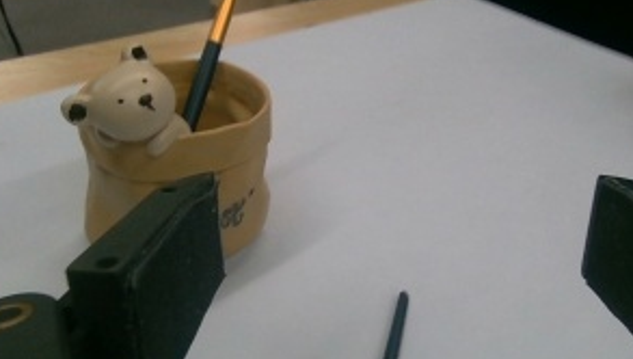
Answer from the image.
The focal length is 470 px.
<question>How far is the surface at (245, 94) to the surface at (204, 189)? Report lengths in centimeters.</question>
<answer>13.8</answer>
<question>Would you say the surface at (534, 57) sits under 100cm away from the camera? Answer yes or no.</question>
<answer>yes</answer>
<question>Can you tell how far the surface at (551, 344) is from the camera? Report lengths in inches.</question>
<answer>8.3</answer>
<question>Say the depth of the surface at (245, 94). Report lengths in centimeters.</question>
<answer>22.9</answer>
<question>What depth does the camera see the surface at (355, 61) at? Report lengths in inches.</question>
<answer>17.0</answer>
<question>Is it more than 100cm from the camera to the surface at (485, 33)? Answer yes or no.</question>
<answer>no</answer>
